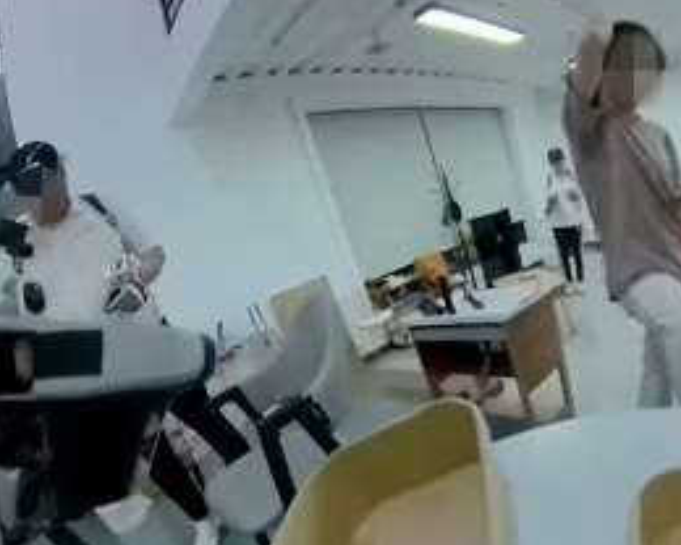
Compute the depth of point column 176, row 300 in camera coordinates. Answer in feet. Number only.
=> 10.9
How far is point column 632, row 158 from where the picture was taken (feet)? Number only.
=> 3.2
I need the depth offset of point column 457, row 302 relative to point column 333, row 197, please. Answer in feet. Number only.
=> -7.8
